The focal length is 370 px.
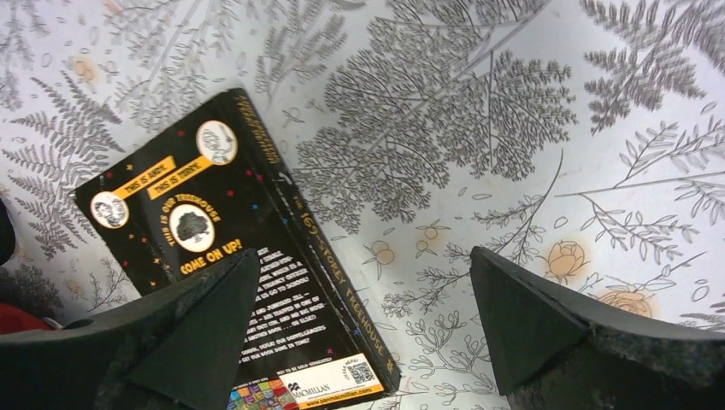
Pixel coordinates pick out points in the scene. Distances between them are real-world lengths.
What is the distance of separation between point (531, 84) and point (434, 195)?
0.07 metres

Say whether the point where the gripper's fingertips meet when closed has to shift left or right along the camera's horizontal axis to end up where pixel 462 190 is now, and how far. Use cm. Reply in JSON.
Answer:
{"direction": "right", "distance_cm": 4.9}

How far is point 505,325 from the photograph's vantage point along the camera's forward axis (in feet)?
0.37

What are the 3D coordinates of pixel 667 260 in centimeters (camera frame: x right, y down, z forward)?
(14.1, 2.4, 17.1)

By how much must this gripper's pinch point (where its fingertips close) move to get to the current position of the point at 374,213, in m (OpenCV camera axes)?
(0.005, -0.016, 0.055)

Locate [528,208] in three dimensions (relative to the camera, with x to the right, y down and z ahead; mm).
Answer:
(80, 0, 180)

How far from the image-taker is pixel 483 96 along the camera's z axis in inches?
6.67

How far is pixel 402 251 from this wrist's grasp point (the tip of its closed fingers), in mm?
62

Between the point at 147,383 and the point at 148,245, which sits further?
the point at 148,245

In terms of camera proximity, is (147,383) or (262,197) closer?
(147,383)

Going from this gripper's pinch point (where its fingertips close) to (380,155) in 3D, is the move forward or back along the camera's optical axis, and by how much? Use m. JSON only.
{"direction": "forward", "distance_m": 0.043}

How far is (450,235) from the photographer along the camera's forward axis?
0.643 feet

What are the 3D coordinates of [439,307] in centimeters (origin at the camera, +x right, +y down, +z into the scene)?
(4.2, 5.7, 21.2)

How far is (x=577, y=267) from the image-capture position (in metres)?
0.18

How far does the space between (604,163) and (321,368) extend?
0.624 ft

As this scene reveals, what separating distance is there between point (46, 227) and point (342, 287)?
0.817 feet

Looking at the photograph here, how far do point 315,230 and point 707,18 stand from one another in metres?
0.19

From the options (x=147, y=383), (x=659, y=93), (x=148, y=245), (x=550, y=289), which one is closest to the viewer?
(x=147, y=383)

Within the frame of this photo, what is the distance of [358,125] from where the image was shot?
19.0 centimetres

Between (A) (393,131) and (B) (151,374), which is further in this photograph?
(A) (393,131)

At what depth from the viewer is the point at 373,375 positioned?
0.719 feet

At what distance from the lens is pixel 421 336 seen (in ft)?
0.73

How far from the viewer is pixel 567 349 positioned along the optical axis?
0.08 metres

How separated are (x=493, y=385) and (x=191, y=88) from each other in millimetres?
248

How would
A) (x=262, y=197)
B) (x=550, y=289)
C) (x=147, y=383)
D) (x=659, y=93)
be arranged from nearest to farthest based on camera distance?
1. (x=147, y=383)
2. (x=550, y=289)
3. (x=659, y=93)
4. (x=262, y=197)

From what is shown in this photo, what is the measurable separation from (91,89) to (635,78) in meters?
0.30

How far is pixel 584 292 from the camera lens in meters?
0.19
